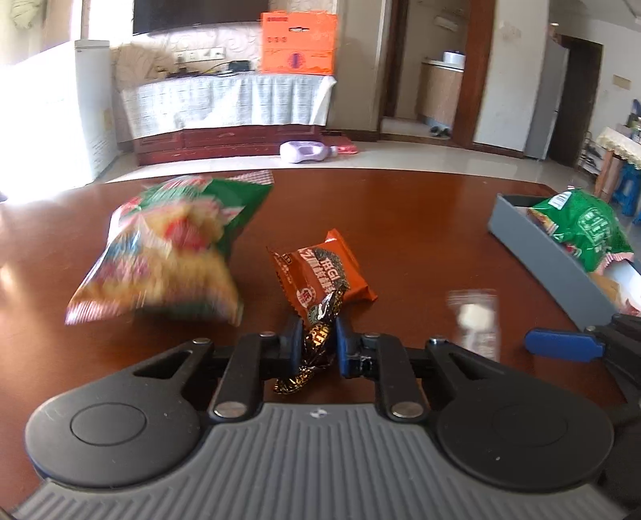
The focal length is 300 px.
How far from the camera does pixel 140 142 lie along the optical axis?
1.489 metres

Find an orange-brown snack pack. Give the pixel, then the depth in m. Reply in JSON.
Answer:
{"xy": [325, 272], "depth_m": 0.170}

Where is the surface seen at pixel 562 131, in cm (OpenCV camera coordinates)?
(358.7, -177.3, 304.7)

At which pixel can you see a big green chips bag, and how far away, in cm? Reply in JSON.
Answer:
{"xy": [176, 244], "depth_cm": 12.9}

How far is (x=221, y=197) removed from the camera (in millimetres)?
166

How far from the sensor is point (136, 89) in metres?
1.278

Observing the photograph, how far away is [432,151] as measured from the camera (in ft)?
7.340

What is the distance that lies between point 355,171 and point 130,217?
30.1 cm

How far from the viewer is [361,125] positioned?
2.175 m

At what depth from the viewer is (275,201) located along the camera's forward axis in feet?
0.992

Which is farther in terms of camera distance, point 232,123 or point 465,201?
point 232,123

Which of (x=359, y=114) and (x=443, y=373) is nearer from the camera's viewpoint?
(x=443, y=373)

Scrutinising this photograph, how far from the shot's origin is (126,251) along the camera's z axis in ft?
0.421

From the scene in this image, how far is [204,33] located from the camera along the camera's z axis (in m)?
1.499

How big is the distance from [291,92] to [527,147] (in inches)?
111.27

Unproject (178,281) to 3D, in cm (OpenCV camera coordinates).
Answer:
(-6.5, 1.4, 12.7)

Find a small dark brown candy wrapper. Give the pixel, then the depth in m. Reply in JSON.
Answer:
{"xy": [317, 340], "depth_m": 0.136}

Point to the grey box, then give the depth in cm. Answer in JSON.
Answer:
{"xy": [549, 264], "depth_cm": 20.8}

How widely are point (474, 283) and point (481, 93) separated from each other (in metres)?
2.828

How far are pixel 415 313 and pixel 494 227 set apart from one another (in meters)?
0.165

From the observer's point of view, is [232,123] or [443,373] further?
[232,123]

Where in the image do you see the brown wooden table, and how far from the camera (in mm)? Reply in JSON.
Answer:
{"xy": [401, 224], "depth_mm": 282}
